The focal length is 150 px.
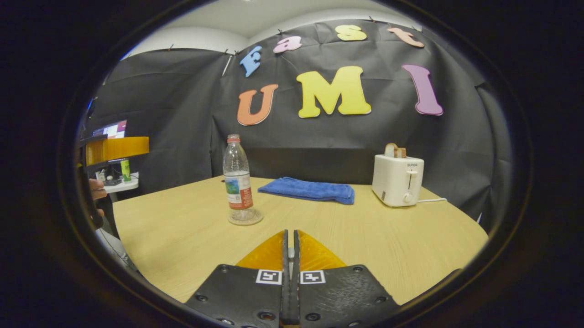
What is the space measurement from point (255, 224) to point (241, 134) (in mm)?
741

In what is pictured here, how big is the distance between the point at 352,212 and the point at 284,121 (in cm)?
60.6

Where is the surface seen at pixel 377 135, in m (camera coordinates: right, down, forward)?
(0.355, -0.158, 0.537)

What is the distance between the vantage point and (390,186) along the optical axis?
36.0 cm

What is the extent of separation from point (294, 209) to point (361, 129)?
47.0cm

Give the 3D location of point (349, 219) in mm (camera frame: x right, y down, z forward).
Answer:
(138, 146, 328)

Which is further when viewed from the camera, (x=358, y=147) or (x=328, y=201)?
(x=358, y=147)

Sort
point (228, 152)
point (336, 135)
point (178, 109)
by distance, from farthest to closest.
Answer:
point (178, 109)
point (336, 135)
point (228, 152)

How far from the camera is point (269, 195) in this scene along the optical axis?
53.0cm

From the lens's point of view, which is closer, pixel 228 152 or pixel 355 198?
pixel 228 152

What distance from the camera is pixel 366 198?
466mm

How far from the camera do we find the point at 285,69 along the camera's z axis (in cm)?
72.0

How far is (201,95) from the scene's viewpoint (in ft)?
2.772

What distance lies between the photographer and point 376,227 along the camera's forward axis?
0.269 m

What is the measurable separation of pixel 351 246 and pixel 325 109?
0.644m

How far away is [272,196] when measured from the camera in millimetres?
518

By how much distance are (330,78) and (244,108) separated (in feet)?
1.926

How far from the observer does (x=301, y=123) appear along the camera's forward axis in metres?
0.704

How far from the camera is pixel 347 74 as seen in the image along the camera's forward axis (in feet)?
1.787

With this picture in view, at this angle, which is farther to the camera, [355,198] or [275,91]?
[275,91]

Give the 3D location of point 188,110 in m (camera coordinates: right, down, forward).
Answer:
(-0.776, -0.486, 0.785)

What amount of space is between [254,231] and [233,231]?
0.154 ft

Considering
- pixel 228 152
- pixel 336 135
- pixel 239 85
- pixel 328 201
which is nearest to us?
pixel 228 152
